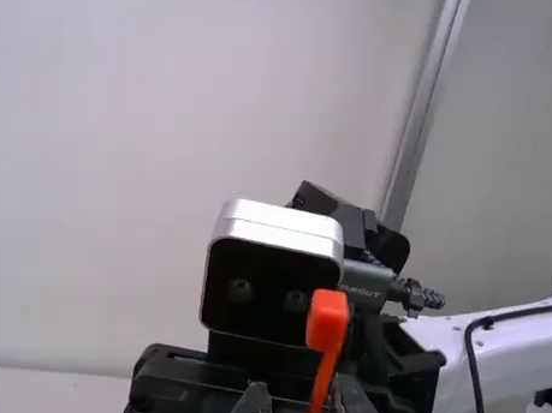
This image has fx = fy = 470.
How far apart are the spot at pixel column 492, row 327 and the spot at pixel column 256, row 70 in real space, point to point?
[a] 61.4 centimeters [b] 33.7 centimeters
a
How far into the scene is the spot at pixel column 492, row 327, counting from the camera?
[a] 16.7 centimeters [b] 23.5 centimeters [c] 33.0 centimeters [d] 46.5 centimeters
c
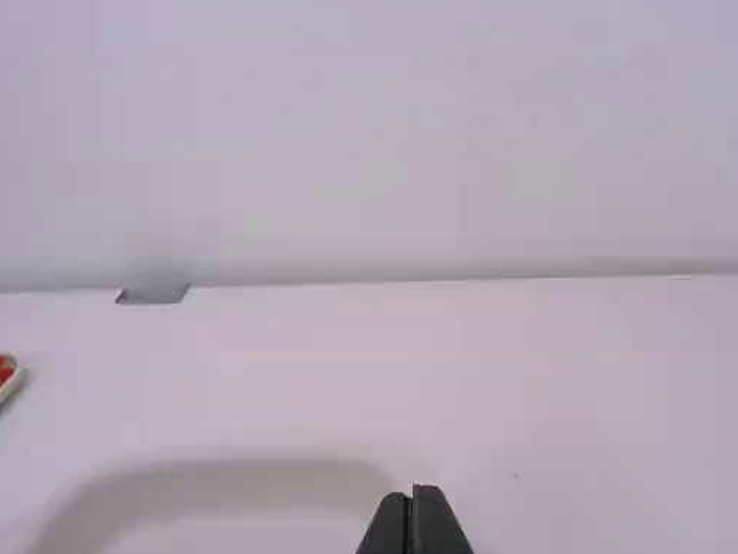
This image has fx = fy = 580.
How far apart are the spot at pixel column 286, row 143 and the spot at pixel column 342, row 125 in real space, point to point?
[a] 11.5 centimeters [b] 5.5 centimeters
b
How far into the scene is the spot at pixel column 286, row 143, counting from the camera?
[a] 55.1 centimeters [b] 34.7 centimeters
a
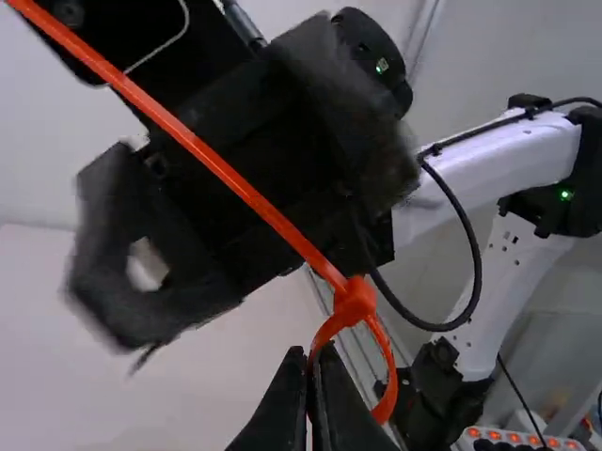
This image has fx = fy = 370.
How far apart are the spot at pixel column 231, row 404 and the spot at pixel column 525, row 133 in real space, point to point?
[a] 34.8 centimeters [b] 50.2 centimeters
b
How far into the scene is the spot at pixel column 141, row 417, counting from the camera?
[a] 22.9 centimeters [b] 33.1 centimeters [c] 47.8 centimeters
c
